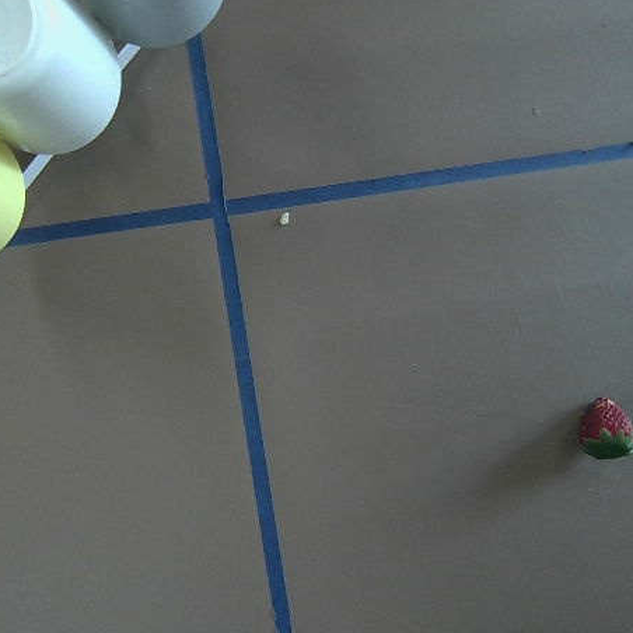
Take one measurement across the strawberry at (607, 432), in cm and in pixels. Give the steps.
Real size ≈ 3.6 cm
Edge pixels: (607, 398), (607, 458)
Size in pixels = 458 − 398 = 60 px
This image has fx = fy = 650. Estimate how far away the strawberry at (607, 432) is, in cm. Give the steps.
Depth = focal length × real size ÷ size in pixels = 650 × 3.6 ÷ 60 = 39.0 cm
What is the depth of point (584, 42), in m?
0.410
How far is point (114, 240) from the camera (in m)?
0.396
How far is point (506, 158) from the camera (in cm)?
40.7
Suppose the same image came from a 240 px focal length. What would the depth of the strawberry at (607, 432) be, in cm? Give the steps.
Depth = focal length × real size ÷ size in pixels = 240 × 3.6 ÷ 60 = 14.4 cm
